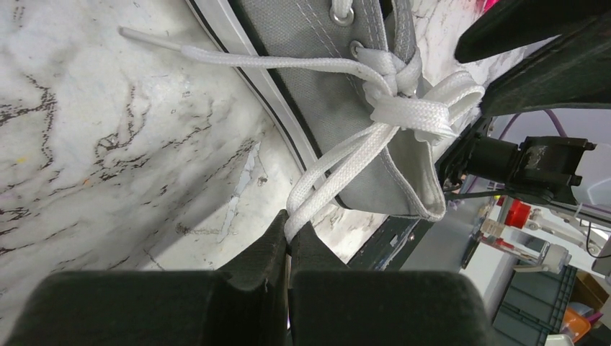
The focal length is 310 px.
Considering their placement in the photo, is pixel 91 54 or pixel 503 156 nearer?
pixel 91 54

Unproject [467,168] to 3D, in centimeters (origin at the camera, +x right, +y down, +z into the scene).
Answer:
(24.4, -1.3, 47.8)

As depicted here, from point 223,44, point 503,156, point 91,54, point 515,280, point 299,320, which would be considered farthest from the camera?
point 515,280

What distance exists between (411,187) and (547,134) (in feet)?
2.25

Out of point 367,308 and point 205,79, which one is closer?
point 367,308

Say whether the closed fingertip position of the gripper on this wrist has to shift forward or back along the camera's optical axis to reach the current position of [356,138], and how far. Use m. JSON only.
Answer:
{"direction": "back", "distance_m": 0.028}

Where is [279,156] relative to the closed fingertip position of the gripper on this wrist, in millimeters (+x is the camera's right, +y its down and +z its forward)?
(-9, -31, 29)

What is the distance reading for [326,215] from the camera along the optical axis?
0.24 meters

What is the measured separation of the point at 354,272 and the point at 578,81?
12.4 centimetres

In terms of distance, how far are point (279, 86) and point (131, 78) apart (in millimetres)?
55

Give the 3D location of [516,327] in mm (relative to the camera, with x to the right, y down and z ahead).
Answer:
(1404, 1016, 2081)

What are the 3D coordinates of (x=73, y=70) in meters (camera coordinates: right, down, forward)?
(-0.072, -0.033, 0.095)

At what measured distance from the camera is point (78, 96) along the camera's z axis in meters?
0.10

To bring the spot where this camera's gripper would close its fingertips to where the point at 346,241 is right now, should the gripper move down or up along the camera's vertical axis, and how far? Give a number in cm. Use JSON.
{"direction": "down", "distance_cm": 4.0}

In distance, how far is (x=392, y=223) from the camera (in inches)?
14.01

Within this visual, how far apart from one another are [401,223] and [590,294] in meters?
2.72

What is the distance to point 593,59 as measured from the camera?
0.10 metres

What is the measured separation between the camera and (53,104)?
0.310 feet

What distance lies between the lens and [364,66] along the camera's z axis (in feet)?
0.37

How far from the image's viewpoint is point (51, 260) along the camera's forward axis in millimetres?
108

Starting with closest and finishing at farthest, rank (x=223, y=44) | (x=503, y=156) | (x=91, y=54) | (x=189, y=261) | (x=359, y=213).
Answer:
(x=91, y=54) → (x=223, y=44) → (x=189, y=261) → (x=359, y=213) → (x=503, y=156)

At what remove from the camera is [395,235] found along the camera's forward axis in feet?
1.24

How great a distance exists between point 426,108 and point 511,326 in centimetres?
261.5

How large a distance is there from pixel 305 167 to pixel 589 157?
39.4 centimetres

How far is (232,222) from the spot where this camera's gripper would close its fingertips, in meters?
0.04

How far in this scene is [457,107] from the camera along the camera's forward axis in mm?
111
